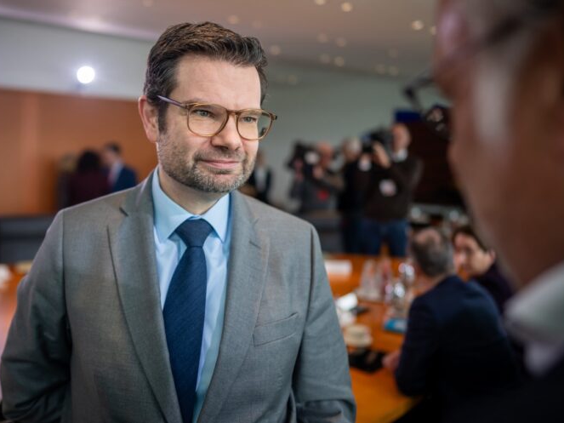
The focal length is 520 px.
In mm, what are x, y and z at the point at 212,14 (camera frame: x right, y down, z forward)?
(-786, -2224, 5832)

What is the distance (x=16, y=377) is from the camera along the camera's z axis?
1121mm

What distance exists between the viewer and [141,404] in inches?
39.7

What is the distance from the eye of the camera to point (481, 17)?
441 mm

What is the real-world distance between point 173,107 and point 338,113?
10.6m

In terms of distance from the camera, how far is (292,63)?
28.8 feet

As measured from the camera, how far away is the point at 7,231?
3.93 meters

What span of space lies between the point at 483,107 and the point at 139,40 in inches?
297

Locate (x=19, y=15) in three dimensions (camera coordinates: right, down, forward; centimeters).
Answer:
(-321, -239, 637)

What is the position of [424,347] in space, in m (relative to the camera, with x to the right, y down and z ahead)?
(0.51, 0.49, 1.85)

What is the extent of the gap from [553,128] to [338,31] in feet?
21.3

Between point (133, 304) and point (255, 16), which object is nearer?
point (133, 304)

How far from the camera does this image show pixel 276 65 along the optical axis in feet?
28.4

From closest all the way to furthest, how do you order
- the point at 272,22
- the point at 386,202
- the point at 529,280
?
the point at 529,280
the point at 386,202
the point at 272,22

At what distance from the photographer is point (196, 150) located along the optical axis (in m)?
1.07

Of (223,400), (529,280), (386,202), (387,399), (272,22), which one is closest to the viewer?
(529,280)

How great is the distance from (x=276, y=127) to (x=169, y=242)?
1055 centimetres

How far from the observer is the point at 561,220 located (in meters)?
0.41

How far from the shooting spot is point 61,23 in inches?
262

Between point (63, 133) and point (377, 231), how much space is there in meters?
4.90

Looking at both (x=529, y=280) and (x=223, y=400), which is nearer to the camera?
(x=529, y=280)

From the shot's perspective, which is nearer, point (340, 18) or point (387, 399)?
point (387, 399)

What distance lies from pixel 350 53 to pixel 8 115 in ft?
16.4
